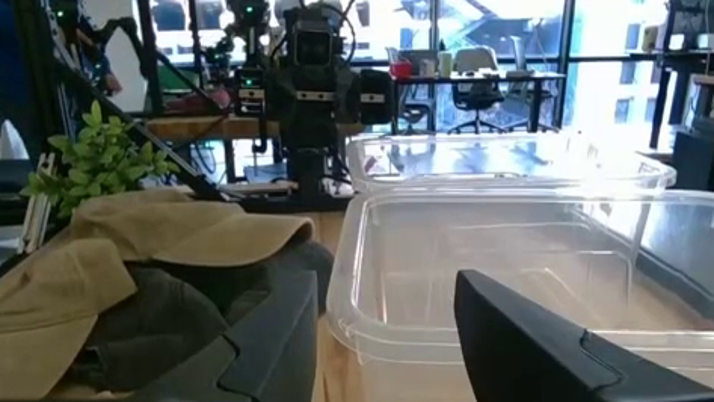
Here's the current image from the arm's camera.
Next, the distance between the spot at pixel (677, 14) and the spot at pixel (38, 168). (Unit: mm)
4141 millimetres
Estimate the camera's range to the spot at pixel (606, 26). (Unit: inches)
159.8 inches
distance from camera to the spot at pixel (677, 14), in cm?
351.6 centimetres
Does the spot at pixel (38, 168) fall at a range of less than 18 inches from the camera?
no
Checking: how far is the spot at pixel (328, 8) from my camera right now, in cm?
62.3 centimetres
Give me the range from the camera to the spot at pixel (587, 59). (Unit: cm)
411.4 centimetres
